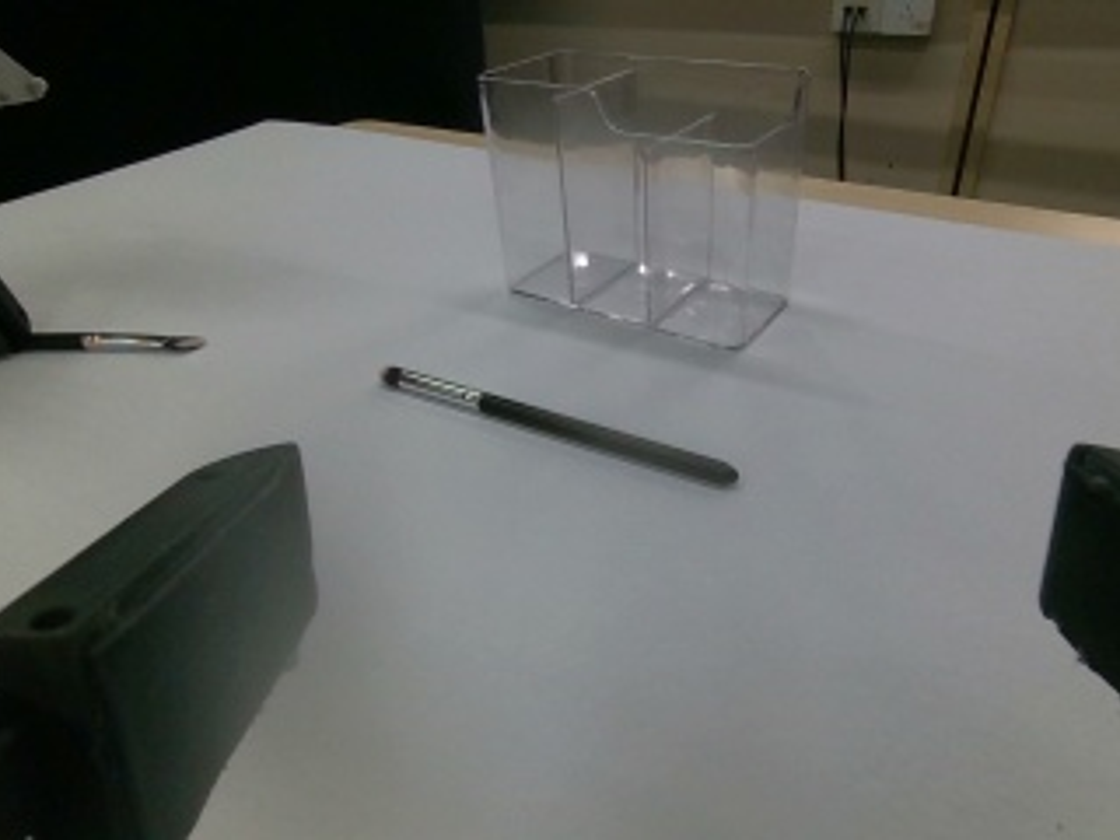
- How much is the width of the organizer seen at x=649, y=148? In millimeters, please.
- Something like 133mm.
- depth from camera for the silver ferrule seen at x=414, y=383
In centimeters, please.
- Around 30.5cm.
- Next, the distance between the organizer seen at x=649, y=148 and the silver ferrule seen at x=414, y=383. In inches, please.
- I'd say 5.1in.
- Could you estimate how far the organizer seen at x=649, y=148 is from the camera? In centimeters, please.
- It's roughly 28.7cm from the lens.
